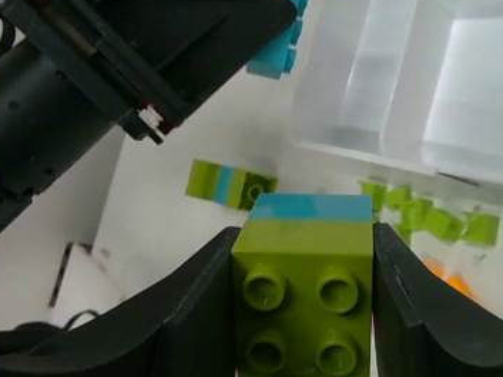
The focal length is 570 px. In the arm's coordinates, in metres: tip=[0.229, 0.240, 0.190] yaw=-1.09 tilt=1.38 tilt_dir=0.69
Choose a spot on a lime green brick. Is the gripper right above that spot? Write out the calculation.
Lime green brick: at (301, 271)
Going straight down, the gripper lands at: (307, 237)
Offset right in the image ≈ 0.018 m
Offset up in the image ≈ -0.014 m
Image right, in the arm's axes = (cos(yaw), sin(yaw)) = (cos(-1.09), sin(-1.09)) = (0.462, -0.887)
Image up, in the arm's axes = (-sin(yaw), cos(yaw)) = (0.887, 0.462)
Move = offset right × image right + offset up × image up = 0.018 × (0.462, -0.887) + (-0.014) × (0.887, 0.462) = (-0.004, -0.022) m
Goal = tip + move = (0.229, 0.240) + (-0.004, -0.022) = (0.225, 0.218) m
Distance to move = √((-0.004)² + (-0.022)²) = 0.022 m
Lined up (within 0.02 m)? 0.022 ≥ 0.02, so no
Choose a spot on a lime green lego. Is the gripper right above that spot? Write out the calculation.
Lime green lego: at (441, 224)
Going straight down, the gripper lands at: (307, 237)
Offset right in the image ≈ -0.066 m (as if seen from straight overhead; perspective puts the point's pixel right of the landing spot)
Offset up in the image ≈ 0.053 m
Image right, in the arm's axes = (cos(yaw), sin(yaw)) = (cos(-1.09), sin(-1.09)) = (0.462, -0.887)
Image up, in the arm's axes = (-sin(yaw), cos(yaw)) = (0.887, 0.462)
Move = offset right × image right + offset up × image up = -0.066 × (0.462, -0.887) + 0.053 × (0.887, 0.462) = (0.017, 0.083) m
Goal = tip + move = (0.229, 0.240) + (0.017, 0.083) = (0.246, 0.323) m
Distance to move = √(0.017² + 0.083²) = 0.085 m
Lined up (within 0.02 m)? 0.085 ≥ 0.02, so no
